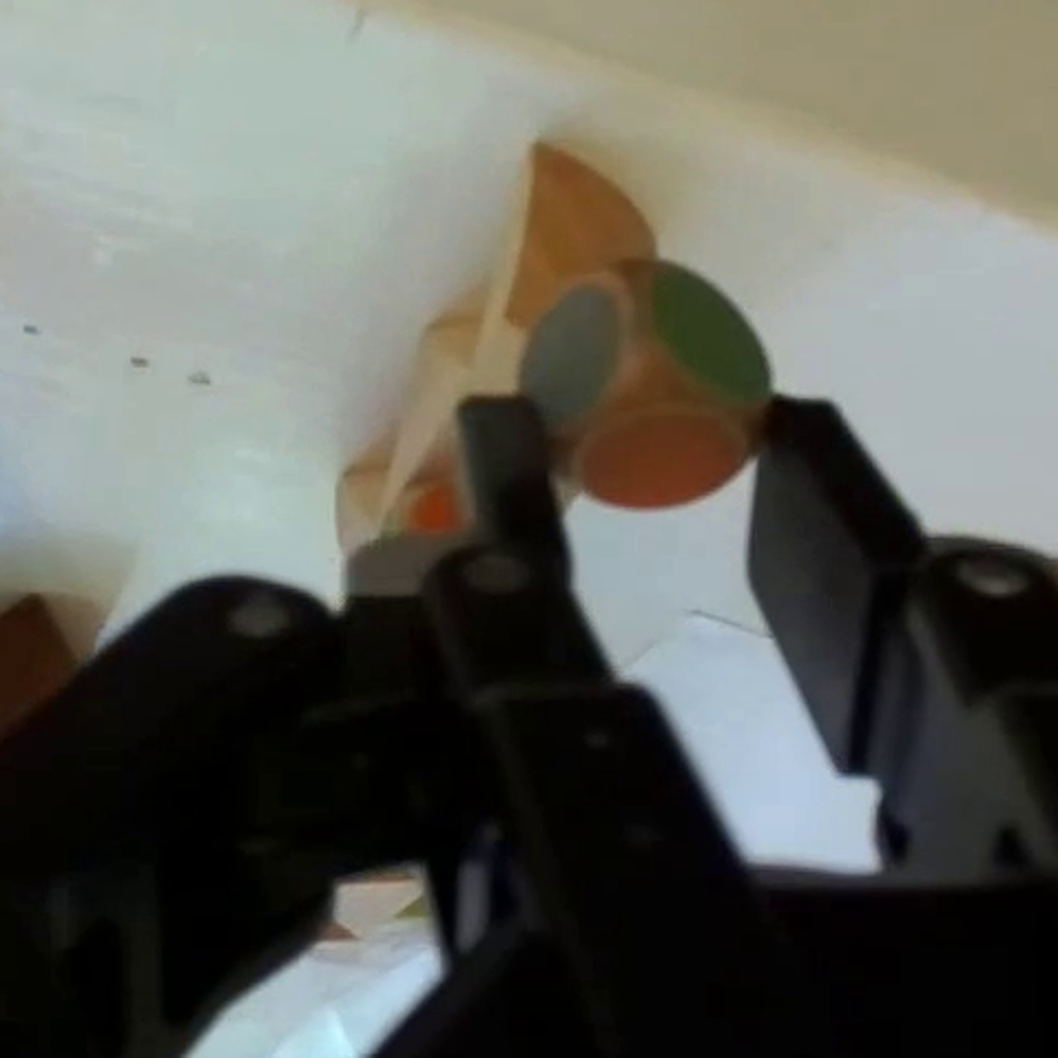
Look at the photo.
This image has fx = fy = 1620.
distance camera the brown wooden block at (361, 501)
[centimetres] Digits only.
23.9
